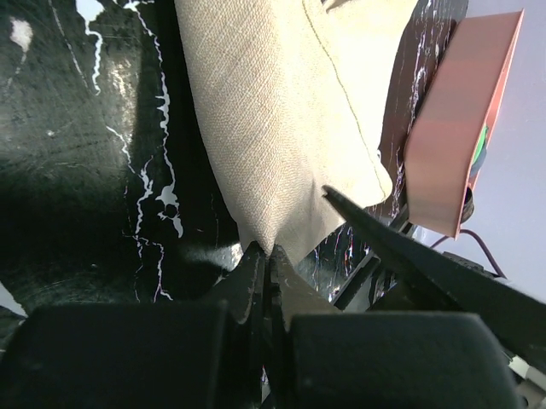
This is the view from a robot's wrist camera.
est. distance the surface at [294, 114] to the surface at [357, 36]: 0.097 meters
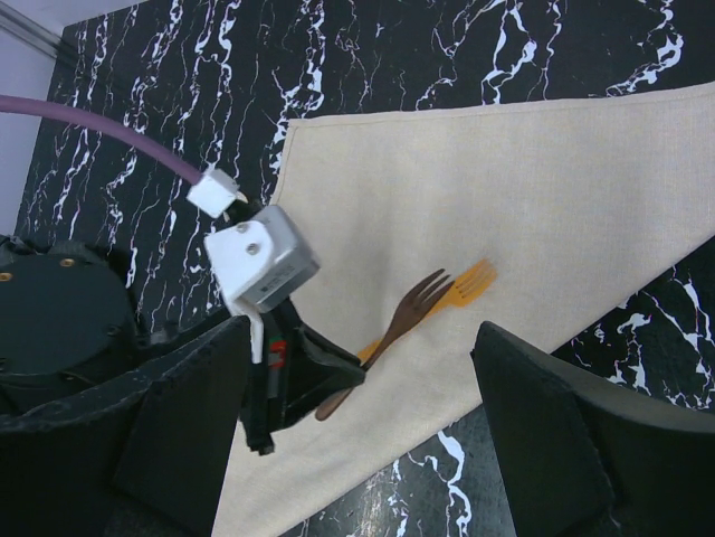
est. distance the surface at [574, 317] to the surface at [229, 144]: 0.413 meters
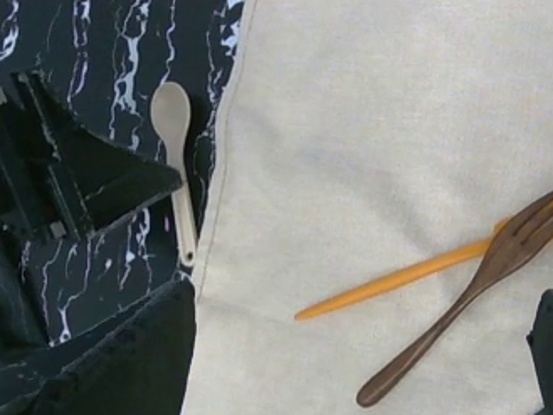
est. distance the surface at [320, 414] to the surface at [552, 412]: 0.276 meters
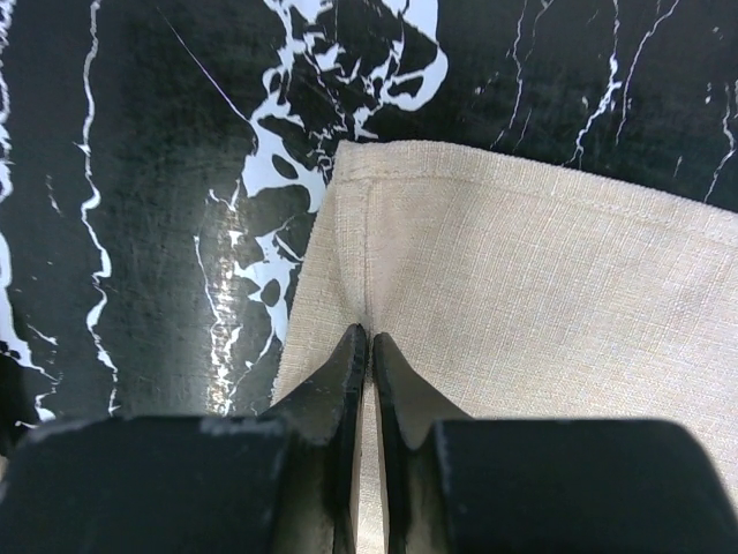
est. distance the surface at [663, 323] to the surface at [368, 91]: 0.126 meters
